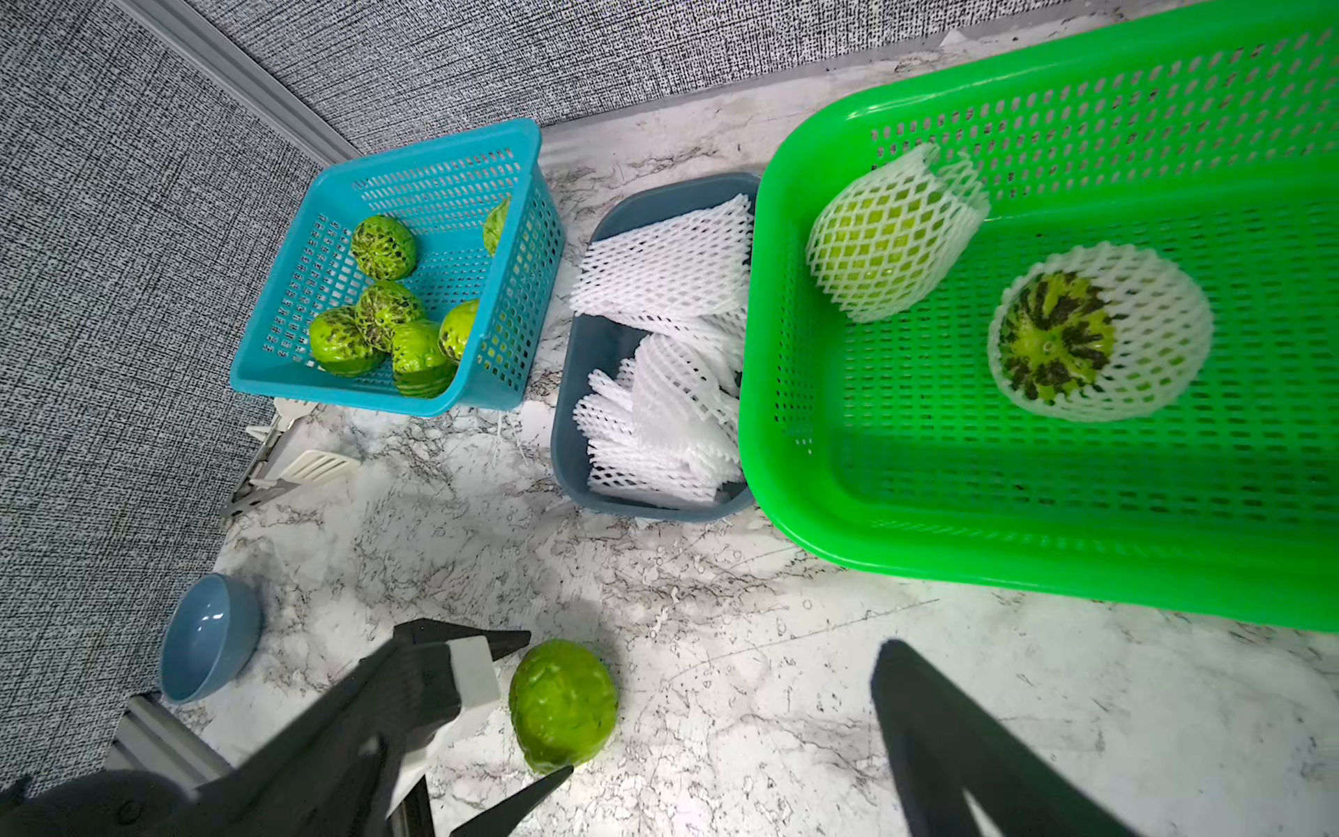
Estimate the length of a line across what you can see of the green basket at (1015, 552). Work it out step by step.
True span: about 25.8 cm
Edge pixels: (1040, 45), (1040, 591)
Span in pixels = 591 - 45 = 546 px
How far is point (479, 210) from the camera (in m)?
0.532
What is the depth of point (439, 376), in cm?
45.9
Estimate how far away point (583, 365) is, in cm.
38.2
